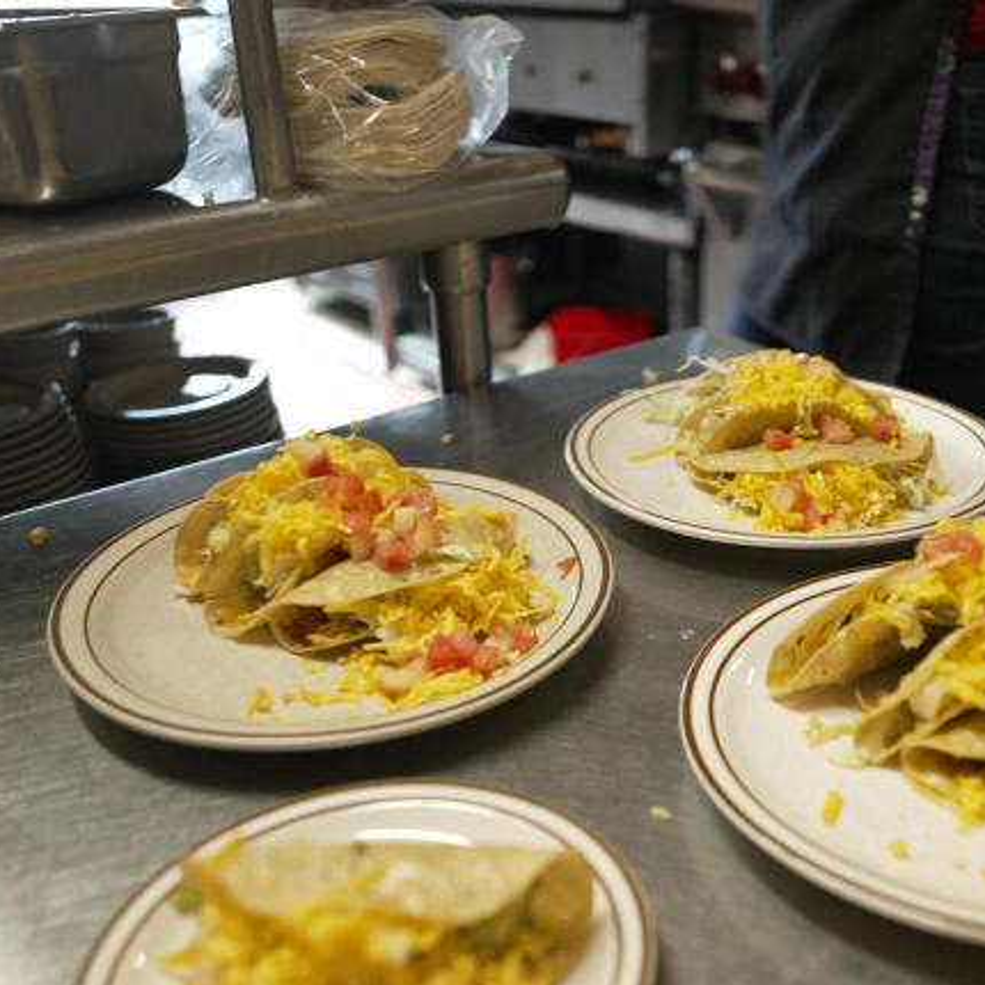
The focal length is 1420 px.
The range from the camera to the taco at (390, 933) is 0.44 metres.
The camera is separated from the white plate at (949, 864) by 0.52 metres.
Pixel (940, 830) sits 0.54 metres from the camera.
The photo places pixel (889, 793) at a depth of 0.55 metres.
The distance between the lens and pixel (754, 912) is 0.52 metres.
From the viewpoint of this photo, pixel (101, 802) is 0.58 metres away.
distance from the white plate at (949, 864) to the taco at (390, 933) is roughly 0.21 metres
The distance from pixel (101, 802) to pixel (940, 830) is 0.34 metres.
